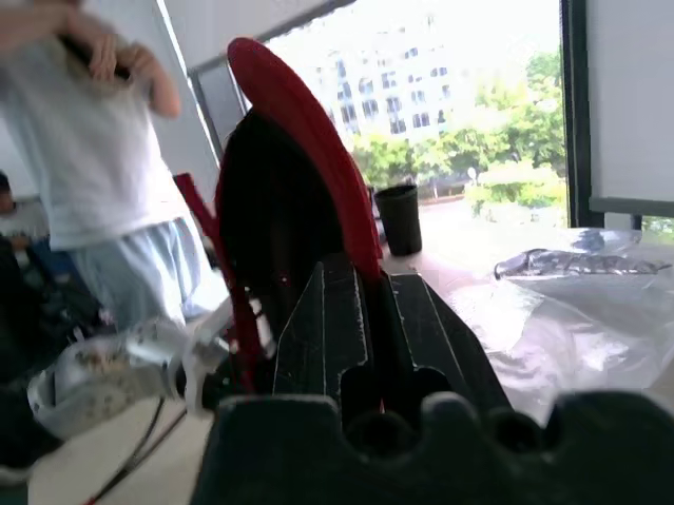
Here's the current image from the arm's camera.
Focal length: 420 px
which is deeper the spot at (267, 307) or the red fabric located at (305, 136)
spot at (267, 307)
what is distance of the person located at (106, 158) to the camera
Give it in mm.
973
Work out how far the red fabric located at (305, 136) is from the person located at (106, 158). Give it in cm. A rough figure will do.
103
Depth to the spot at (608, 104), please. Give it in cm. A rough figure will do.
81
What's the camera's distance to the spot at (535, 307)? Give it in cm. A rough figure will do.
44
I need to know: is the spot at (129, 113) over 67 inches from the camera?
no
